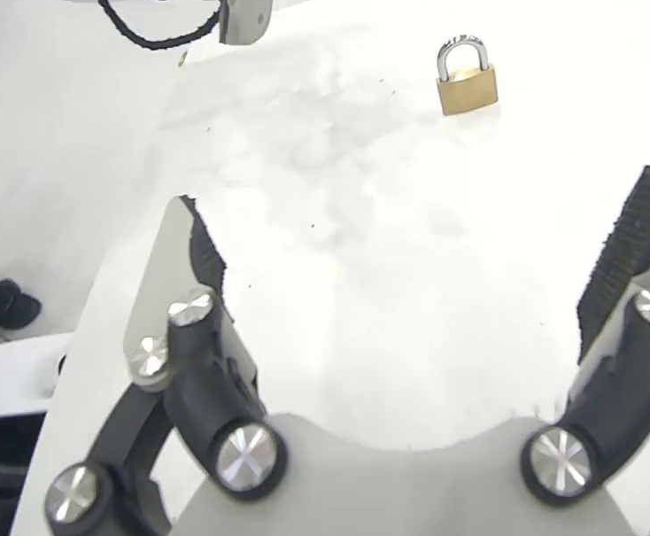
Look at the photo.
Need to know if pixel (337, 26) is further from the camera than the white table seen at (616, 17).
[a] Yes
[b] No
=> [a]
